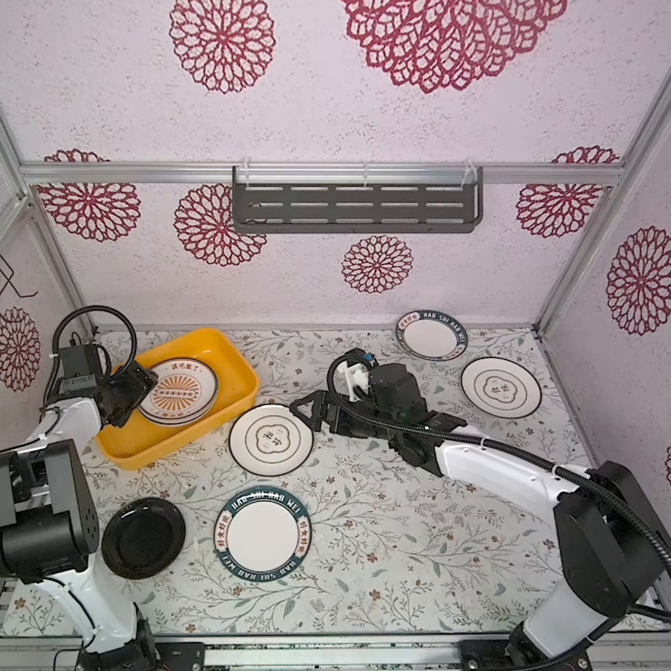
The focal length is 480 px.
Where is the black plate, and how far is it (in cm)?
(151, 531), 87.7 cm
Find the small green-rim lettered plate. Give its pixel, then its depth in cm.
(435, 336), 121.8 cm
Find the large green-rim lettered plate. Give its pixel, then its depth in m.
(262, 534), 0.895 m
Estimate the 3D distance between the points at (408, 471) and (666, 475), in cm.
46.4
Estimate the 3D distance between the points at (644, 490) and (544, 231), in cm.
58.2
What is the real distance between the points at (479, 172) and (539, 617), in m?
0.77
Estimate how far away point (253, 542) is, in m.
0.88
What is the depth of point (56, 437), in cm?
55.3
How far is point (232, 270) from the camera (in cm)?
116.6
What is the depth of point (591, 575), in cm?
47.2
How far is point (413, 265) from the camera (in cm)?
116.4
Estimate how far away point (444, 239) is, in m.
1.11
